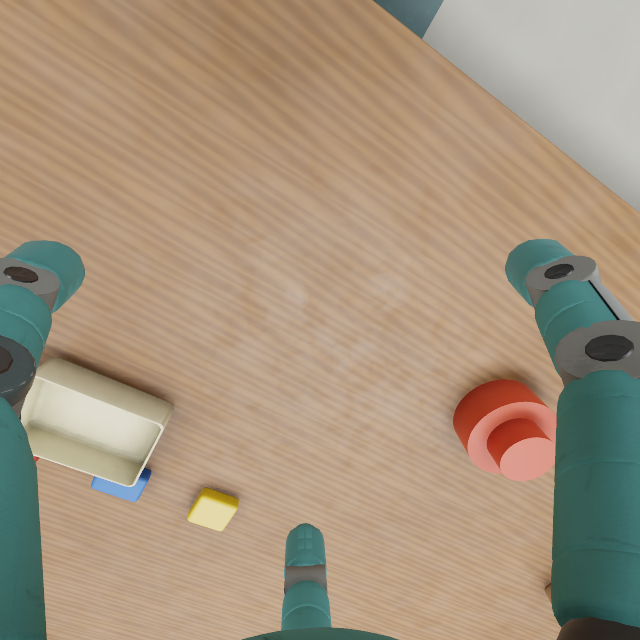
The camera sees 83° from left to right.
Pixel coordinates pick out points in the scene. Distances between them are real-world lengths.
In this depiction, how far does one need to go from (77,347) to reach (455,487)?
577 millimetres

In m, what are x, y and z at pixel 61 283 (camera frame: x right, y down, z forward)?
(-0.086, -0.012, 0.121)

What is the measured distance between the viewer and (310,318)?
0.45 metres

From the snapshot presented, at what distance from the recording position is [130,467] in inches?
19.85

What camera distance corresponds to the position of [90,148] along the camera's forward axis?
359 mm

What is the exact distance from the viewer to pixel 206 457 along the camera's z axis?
1.726 ft

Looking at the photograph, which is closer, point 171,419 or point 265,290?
point 265,290

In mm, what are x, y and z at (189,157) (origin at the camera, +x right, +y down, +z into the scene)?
(-132, -164, 366)

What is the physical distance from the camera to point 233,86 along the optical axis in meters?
0.34

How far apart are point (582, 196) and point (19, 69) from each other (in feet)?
1.89

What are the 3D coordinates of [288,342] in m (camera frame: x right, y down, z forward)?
(-0.040, 0.028, 0.457)

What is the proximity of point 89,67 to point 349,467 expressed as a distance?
1.847 ft

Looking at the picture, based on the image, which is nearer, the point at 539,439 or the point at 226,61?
the point at 226,61

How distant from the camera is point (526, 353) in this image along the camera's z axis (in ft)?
1.57

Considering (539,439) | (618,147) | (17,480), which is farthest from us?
(618,147)

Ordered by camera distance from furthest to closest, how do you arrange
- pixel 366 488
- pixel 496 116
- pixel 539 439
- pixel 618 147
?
pixel 618 147, pixel 366 488, pixel 539 439, pixel 496 116

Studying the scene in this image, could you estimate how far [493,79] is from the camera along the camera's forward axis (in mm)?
1025

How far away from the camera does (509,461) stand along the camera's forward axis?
442 millimetres

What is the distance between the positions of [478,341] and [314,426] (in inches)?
9.81

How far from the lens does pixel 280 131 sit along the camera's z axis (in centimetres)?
36.1

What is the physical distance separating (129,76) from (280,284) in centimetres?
24.2

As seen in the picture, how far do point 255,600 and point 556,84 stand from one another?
1477mm

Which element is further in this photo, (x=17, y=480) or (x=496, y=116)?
(x=496, y=116)
